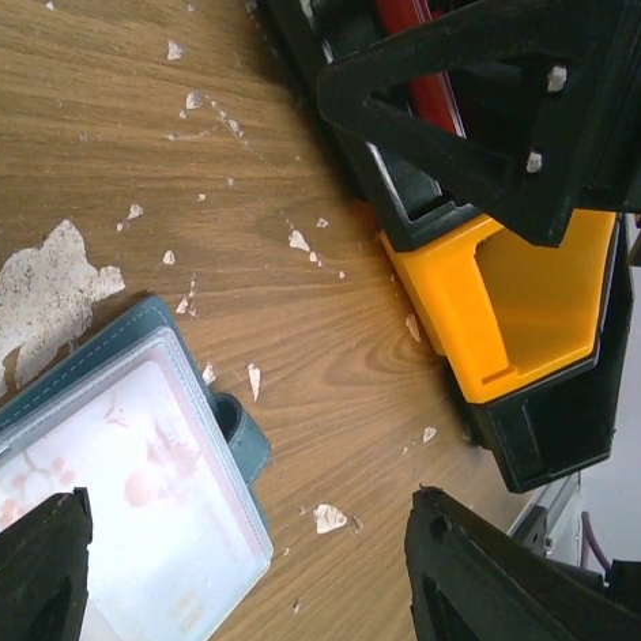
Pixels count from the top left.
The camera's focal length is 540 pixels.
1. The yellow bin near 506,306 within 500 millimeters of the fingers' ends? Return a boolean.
True
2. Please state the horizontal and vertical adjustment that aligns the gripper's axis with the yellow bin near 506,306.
152 millimeters right, 47 millimeters down
